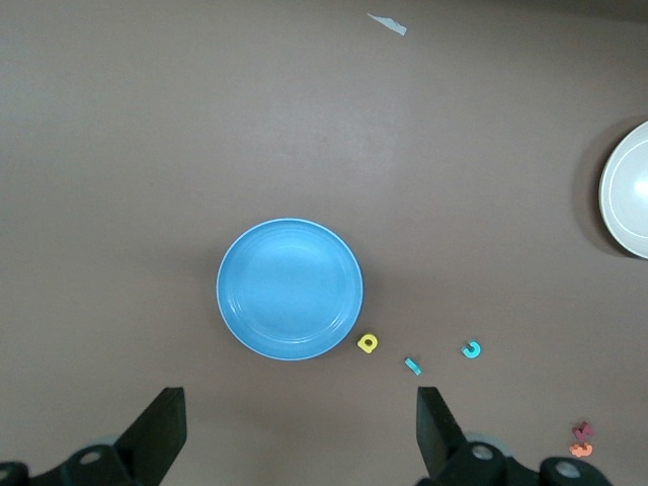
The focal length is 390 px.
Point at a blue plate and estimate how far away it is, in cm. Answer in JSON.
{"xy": [289, 282], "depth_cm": 54.9}
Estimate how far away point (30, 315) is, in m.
0.56
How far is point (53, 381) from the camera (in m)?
0.57
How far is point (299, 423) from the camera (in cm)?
58.5
